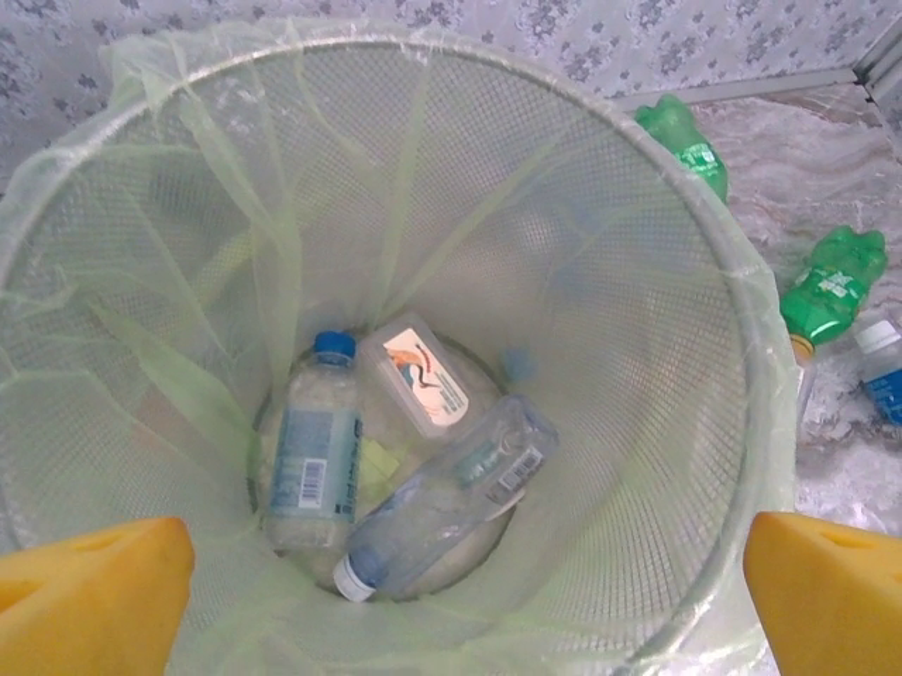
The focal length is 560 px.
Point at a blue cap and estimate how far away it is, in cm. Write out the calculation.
Position in the image: (330, 341)
Edge pixels: (315, 341), (356, 346)
Apparent size = sqrt((356 - 315)**2 + (346 - 341)**2) = 41 px
Physical size ~ 3.1 cm
Distance = focal length * physical size / apparent size = 560 * 3.1 / 41 = 42.3 cm
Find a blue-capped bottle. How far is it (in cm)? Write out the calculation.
Position in the image: (314, 475)
Edge pixels: (304, 548), (341, 333)
Apparent size = sqrt((341 - 304)**2 + (548 - 333)**2) = 218 px
Physical size ~ 16.0 cm
Distance = focal length * physical size / apparent size = 560 * 16.0 / 218 = 41.1 cm
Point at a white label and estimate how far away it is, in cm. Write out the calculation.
Position in the image: (430, 383)
Edge pixels: (395, 337), (457, 420)
Apparent size = sqrt((457 - 395)**2 + (420 - 337)**2) = 104 px
Physical size ~ 7.8 cm
Distance = focal length * physical size / apparent size = 560 * 7.8 / 104 = 42.0 cm
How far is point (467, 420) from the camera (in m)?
0.405
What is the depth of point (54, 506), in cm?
16.1
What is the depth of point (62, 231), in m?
0.190
